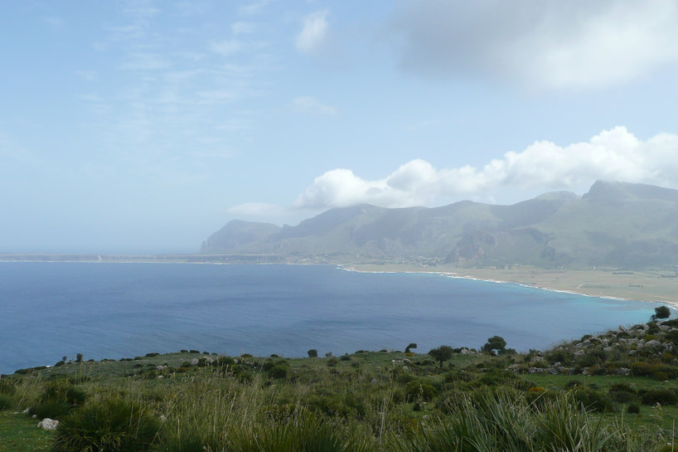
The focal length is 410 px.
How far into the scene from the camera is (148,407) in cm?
749

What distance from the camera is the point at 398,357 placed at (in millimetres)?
29302

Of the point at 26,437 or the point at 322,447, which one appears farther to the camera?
the point at 26,437

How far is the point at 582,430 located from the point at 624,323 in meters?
89.6

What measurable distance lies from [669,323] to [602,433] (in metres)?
26.0

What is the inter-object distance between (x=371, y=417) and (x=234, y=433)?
9.74 ft

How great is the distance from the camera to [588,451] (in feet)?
9.24

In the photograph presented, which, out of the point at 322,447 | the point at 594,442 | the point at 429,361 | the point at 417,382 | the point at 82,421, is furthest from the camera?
the point at 429,361

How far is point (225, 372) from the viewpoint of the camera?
734 inches

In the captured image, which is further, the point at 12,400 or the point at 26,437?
the point at 12,400

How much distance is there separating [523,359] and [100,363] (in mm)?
29160

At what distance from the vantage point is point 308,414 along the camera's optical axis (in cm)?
401

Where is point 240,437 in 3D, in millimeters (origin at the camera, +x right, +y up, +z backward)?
(-897, -1935, -3594)

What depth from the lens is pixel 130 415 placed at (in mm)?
6679

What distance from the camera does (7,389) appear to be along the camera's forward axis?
10.5 m

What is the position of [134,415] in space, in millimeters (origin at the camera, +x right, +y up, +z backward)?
(-3492, -3265, -6703)

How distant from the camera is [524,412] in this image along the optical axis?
3.56 m

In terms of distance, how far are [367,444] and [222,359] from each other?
921 inches

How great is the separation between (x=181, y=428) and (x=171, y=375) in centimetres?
1723

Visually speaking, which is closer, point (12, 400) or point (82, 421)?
point (82, 421)

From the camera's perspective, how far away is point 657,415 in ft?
29.2

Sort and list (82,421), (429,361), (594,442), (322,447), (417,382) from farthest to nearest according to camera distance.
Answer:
(429,361)
(417,382)
(82,421)
(322,447)
(594,442)

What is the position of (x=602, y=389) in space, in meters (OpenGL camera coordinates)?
(8.10, -5.09, -12.64)
